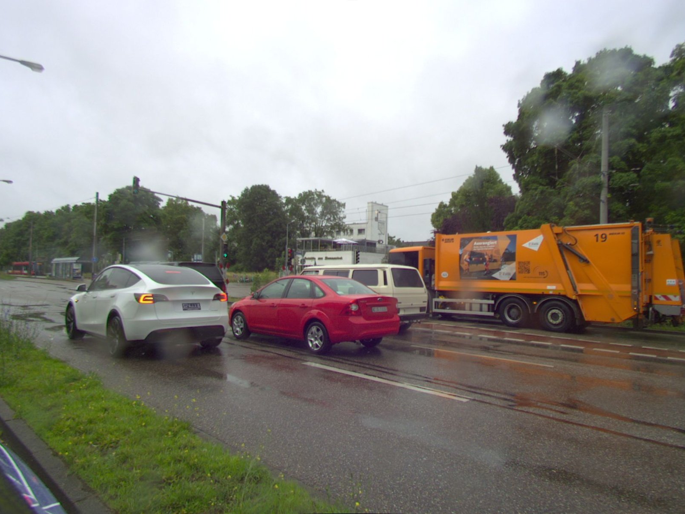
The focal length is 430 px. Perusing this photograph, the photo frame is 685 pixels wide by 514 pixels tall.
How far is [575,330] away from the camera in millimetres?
12589

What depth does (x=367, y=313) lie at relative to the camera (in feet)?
25.4

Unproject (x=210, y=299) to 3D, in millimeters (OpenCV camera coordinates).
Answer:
(-2247, 710, 7380)

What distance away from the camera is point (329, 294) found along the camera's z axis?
26.4 feet

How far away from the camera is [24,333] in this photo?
714 cm

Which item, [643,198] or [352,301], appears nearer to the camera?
[352,301]

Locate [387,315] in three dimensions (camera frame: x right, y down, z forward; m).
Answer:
(0.85, 1.08, 8.07)

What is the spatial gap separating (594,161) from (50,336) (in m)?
27.8

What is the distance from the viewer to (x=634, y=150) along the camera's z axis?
2441 centimetres

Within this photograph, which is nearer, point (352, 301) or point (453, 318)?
point (352, 301)

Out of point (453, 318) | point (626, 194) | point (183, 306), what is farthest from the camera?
point (626, 194)

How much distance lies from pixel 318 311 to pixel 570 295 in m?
9.16

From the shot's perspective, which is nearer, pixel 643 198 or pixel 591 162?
pixel 591 162

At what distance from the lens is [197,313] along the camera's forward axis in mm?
7179

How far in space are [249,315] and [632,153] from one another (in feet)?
84.2

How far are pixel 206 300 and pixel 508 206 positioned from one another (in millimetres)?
41450

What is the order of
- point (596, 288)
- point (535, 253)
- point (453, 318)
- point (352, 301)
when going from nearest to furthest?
point (352, 301), point (596, 288), point (535, 253), point (453, 318)

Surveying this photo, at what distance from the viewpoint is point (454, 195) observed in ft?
199

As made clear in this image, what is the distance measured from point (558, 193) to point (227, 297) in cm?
2705

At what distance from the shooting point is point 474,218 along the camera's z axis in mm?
37705

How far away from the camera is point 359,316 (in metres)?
7.65

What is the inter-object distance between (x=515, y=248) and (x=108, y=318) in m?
11.9

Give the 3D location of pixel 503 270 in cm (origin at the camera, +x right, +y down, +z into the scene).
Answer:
(547, 44, 1431)
